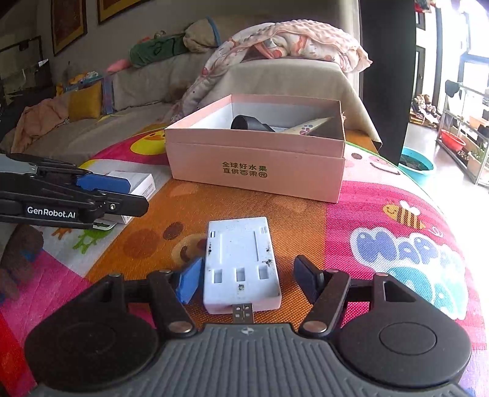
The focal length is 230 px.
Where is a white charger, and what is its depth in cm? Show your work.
Position in the image: (240, 274)
Edge pixels: (204, 271), (276, 265)
Span in pixels = sqrt((276 - 204)**2 + (271 - 265)**2) = 72 px
Real span ~ 4.8 cm
Depth = focal length * real span / span in pixels = 230 * 4.8 / 72 = 15.3 cm
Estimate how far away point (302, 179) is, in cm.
21.9
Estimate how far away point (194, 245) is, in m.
0.191
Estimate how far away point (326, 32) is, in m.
0.387
